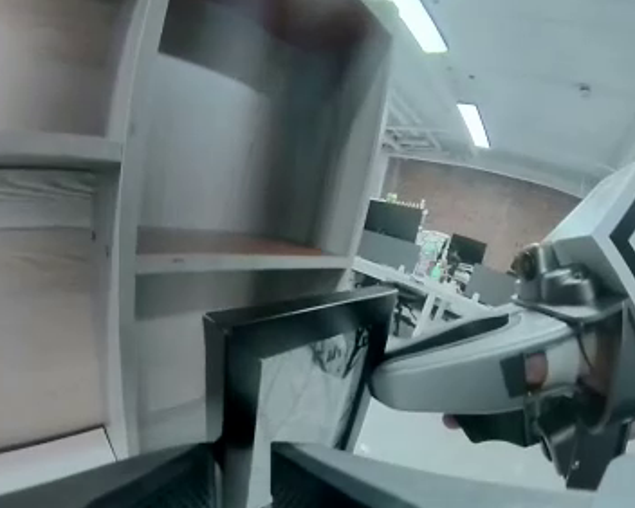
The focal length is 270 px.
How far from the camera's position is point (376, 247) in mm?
2430

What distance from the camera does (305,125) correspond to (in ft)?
1.25

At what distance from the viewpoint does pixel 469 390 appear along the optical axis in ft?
0.38

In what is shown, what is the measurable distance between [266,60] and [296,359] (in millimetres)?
371

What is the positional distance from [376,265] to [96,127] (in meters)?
2.29

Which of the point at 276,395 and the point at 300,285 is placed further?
the point at 300,285

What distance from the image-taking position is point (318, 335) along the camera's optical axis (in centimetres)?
11.3

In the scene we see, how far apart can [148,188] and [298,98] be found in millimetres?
250

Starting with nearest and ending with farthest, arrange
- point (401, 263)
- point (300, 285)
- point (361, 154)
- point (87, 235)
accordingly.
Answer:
point (87, 235)
point (361, 154)
point (300, 285)
point (401, 263)

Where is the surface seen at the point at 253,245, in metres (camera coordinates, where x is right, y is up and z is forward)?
(-0.062, 0.009, 0.265)

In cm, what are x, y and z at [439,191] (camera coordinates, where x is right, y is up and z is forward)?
(213.1, 110.8, 489.4)

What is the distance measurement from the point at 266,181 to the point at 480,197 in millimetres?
5081

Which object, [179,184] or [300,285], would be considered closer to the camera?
[179,184]

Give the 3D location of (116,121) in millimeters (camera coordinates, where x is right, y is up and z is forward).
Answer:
(-120, 92, 139)

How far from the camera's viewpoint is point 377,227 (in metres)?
2.49

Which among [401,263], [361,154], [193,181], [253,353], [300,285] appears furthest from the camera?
[401,263]

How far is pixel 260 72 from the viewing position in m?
0.32

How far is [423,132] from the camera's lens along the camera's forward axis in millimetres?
4304

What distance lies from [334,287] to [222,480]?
27.5 centimetres

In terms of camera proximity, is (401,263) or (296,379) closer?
(296,379)

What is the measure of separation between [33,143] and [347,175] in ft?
1.00

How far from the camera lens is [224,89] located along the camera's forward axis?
0.958 ft

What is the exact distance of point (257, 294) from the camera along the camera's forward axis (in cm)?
41.0
